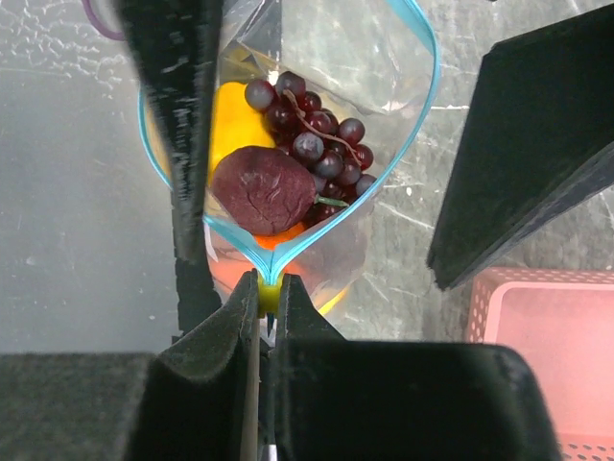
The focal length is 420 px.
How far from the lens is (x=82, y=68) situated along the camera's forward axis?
16.66 inches

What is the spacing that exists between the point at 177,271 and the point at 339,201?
0.254 m

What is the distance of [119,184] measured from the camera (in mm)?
444

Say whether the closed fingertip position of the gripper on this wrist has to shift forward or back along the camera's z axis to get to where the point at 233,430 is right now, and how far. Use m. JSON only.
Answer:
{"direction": "back", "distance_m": 0.092}

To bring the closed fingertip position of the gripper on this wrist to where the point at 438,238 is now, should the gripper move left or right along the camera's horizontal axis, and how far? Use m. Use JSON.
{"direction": "right", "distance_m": 0.055}

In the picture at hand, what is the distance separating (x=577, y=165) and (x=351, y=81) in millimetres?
354

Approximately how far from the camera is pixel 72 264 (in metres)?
0.463

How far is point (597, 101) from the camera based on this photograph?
0.091 m

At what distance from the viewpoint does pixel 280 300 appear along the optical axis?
4.45 inches

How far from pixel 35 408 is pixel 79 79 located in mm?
484

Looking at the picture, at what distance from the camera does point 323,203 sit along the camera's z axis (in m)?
0.270

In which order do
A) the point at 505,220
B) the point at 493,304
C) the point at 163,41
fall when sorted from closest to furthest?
the point at 163,41, the point at 505,220, the point at 493,304

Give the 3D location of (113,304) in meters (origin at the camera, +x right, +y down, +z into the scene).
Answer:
(-0.223, 0.086, 0.470)

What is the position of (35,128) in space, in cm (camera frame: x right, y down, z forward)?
(-29.5, -11.1, 43.6)

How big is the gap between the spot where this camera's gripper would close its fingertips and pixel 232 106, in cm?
16.6

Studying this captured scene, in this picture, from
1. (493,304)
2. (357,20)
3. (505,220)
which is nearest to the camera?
(505,220)

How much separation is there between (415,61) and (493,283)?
226 millimetres

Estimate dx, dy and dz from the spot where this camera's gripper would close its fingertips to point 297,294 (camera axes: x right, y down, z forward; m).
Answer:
(0.008, 0.000, -0.033)

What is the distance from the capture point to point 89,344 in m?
0.481

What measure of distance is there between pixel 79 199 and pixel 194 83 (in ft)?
1.455

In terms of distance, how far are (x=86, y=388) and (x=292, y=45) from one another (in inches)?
17.03

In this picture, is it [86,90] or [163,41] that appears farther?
[86,90]

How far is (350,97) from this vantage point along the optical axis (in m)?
0.423

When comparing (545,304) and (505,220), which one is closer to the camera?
(505,220)

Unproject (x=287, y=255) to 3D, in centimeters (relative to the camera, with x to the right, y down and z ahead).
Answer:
(-0.6, 0.8, 13.4)

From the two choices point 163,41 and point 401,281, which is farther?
point 401,281

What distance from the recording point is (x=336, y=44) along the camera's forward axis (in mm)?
414
